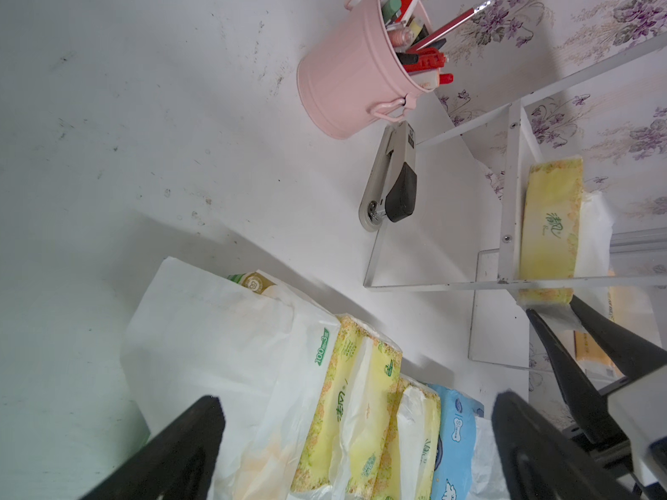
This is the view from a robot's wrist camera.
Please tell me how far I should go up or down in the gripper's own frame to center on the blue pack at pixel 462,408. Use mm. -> Down 235 mm.
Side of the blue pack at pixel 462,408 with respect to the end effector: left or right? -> Right.
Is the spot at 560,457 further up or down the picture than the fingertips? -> Down.
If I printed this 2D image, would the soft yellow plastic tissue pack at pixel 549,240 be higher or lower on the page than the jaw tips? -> Higher.
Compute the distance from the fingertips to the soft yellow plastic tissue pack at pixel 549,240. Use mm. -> 204 mm.
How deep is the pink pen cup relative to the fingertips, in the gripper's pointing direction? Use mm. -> Approximately 230 mm.
